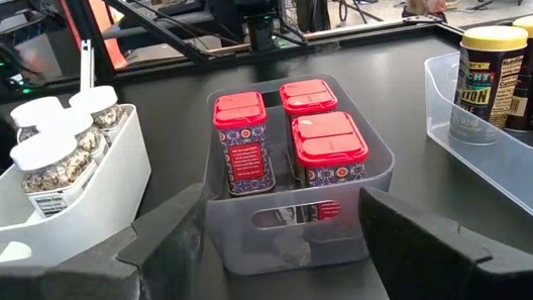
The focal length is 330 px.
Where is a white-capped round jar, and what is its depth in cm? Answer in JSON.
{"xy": [71, 120], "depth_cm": 29.8}
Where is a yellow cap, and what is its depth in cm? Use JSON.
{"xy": [499, 37], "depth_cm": 29.0}
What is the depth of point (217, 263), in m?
0.275
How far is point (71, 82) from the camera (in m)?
0.847
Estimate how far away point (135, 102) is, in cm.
64.7
